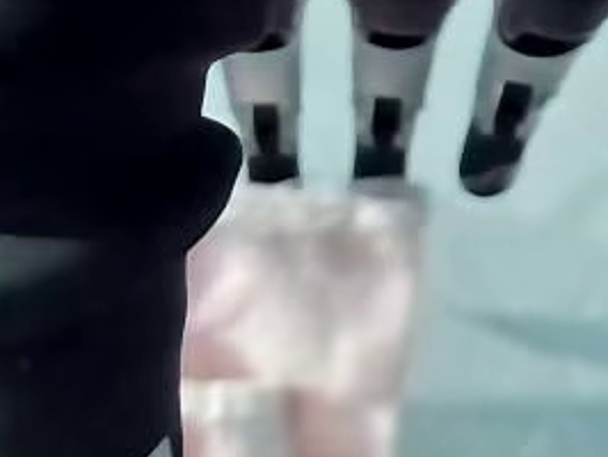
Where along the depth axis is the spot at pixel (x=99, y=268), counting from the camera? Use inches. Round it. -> approx. 2 inches
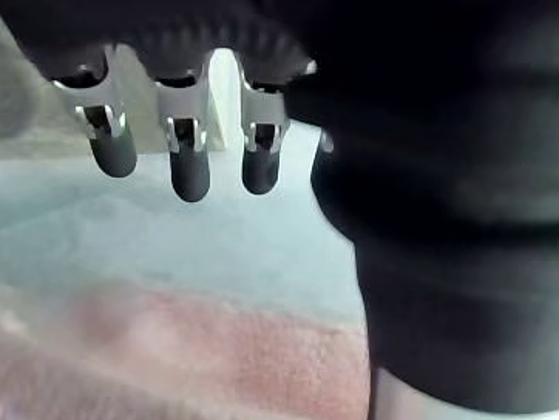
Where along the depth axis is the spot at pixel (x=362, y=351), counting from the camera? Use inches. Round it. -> approx. 6 inches
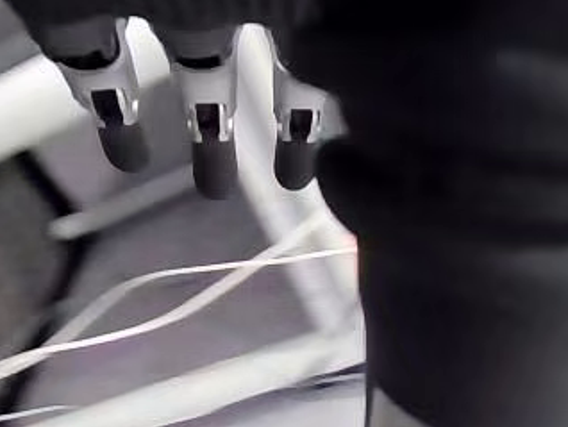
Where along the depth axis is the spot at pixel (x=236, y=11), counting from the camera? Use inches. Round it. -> approx. 3 inches
